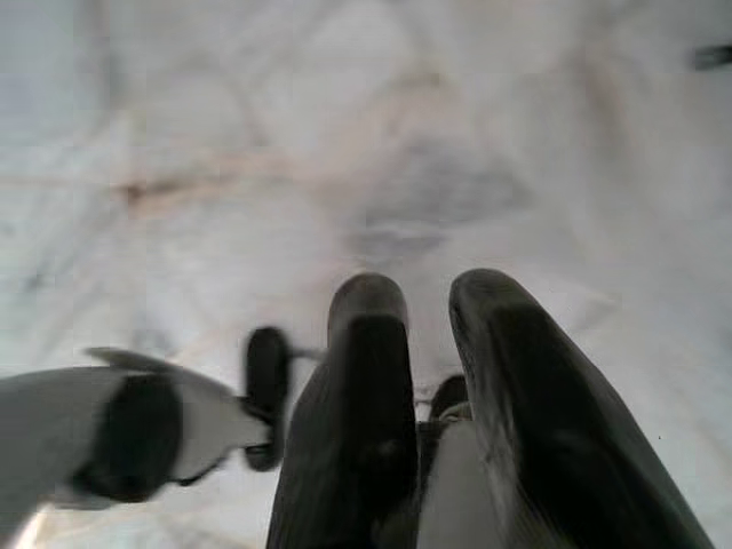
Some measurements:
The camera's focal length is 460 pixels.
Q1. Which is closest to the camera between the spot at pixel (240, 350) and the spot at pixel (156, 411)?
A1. the spot at pixel (156, 411)

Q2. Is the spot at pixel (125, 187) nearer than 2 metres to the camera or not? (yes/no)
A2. yes

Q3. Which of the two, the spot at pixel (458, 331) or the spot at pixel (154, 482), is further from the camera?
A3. the spot at pixel (154, 482)

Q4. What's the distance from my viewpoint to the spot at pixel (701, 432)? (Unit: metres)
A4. 0.604 metres

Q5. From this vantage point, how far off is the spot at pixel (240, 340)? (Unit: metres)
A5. 0.668 metres

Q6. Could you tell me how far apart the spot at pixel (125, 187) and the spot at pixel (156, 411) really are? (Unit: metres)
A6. 0.530 metres

